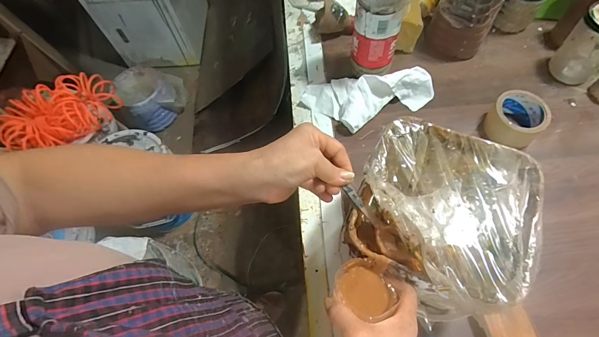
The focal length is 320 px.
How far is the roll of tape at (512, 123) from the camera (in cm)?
60.9
